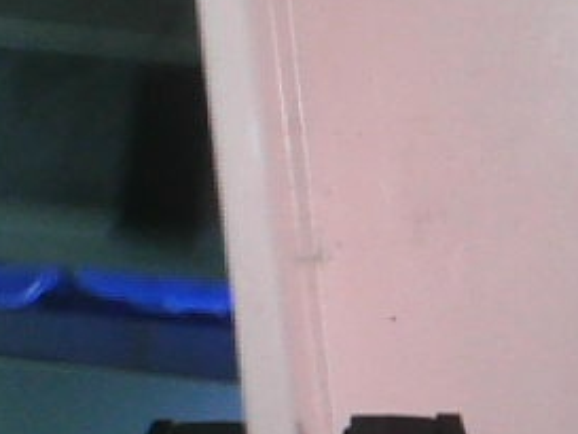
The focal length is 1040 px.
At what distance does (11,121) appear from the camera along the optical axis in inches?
9.11

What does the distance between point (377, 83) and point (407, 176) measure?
0.70 inches

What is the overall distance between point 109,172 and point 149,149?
1.1cm

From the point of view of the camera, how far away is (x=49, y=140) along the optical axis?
0.233 metres

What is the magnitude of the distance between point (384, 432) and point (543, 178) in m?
0.096

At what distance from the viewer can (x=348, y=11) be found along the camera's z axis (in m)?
0.191

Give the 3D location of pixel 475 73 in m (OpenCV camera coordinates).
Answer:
(0.034, -0.026, 0.189)

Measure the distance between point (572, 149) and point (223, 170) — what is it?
0.320ft

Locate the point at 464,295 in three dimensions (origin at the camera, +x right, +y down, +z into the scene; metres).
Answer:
(0.031, 0.014, 0.185)

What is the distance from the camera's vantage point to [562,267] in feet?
0.608

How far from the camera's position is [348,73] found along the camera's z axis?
0.190 metres

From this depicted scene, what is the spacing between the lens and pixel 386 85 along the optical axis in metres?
0.189

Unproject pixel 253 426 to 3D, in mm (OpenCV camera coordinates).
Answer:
(-3, 20, 98)

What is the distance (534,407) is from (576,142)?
1.87 inches

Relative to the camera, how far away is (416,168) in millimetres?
188

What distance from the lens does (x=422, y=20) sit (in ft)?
0.624

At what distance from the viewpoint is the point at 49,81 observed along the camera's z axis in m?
0.235
